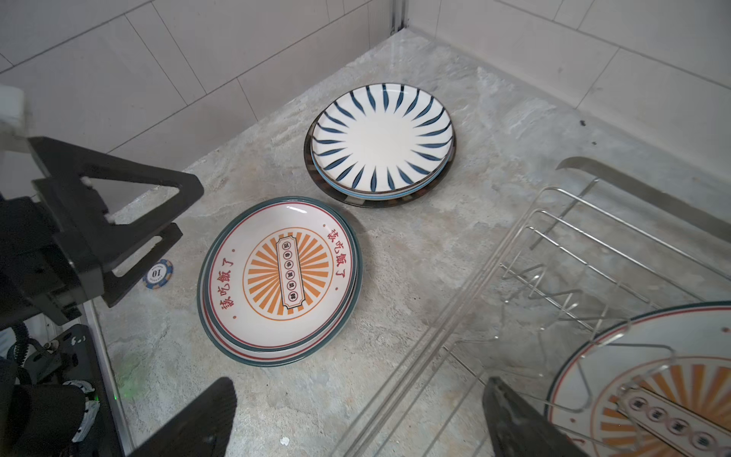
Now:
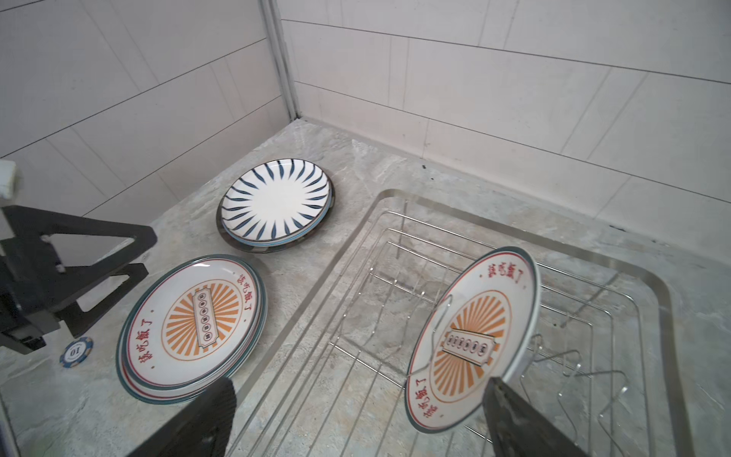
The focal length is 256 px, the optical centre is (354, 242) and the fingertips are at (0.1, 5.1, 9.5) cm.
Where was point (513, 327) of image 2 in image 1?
out of view
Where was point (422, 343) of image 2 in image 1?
[567, 378]
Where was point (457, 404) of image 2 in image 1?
out of view
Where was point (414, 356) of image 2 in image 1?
[555, 393]
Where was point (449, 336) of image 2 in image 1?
[634, 396]
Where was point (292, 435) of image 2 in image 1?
[382, 437]
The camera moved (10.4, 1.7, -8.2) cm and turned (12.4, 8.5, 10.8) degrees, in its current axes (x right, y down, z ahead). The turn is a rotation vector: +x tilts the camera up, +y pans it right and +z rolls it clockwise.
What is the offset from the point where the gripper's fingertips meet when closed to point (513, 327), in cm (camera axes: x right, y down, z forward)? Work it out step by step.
Match in image 1: out of view, so can't triangulate
Depth ≈ 19.1 cm
Right of the camera ≈ 11.9 cm
Down from the camera ≈ 5.9 cm
From the fingertips = (right, down, depth) − fingertips = (11.9, 5.9, 19.1) − (0.1, 5.1, 9.5) = (11.8, 0.8, 9.6) cm
Between the fingers? no
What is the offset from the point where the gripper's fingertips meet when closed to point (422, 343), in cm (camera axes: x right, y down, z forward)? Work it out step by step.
Match in image 1: (567, 378)
Lens distortion: small
With the camera's turn undone = (567, 378) rotated by (-12.4, -8.5, -10.8) degrees = (556, 395)
Shift in x = 556 − 422 = 134 px
Pixels from centre = 556 − 354 = 202 px
Depth = (focal length × move right − pixels from centre × move ahead) ÷ shift = (256 × 10.4 − 202 × (-8.2)) ÷ 134 = (2662.4 − (-1656.4)) ÷ 134 = 4318.8 ÷ 134 = 32.2 cm
Right of the camera ≈ 8.5 cm
Down from the camera ≈ 11.8 cm
From the fingertips = (right, down, depth) − fingertips = (8.5, 11.8, 32.2) − (0.1, 5.1, 9.5) = (8.4, 6.7, 22.7) cm
Between the fingers? no
